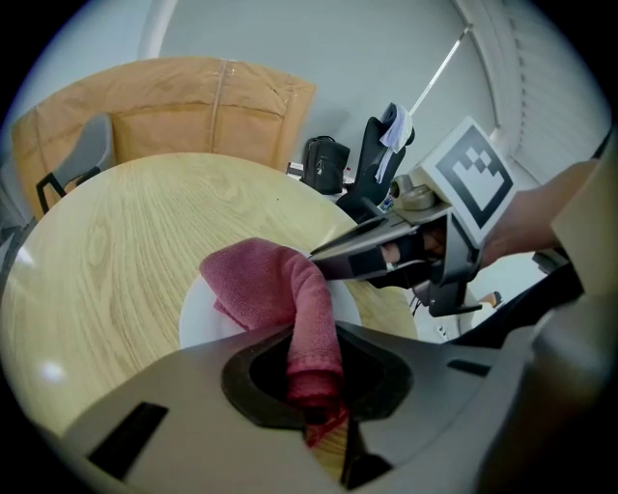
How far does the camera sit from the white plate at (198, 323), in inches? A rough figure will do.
Estimated at 4in.
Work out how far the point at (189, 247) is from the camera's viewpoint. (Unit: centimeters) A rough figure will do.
Estimated at 12cm.
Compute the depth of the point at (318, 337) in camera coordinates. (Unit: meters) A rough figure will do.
About 0.07m.
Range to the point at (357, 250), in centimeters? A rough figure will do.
It's 11cm away.
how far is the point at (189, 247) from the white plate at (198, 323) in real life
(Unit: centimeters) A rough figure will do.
Somewhere around 7cm.
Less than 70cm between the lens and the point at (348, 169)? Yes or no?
no
